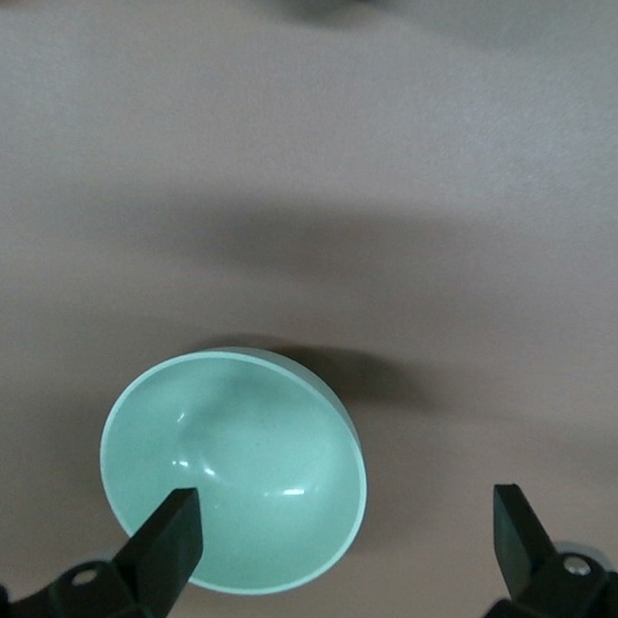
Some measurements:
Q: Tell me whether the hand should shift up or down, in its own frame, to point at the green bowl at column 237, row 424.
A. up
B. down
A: B
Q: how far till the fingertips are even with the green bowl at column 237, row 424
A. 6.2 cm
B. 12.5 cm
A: B
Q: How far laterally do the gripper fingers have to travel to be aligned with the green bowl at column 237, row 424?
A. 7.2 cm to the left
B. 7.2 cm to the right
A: A
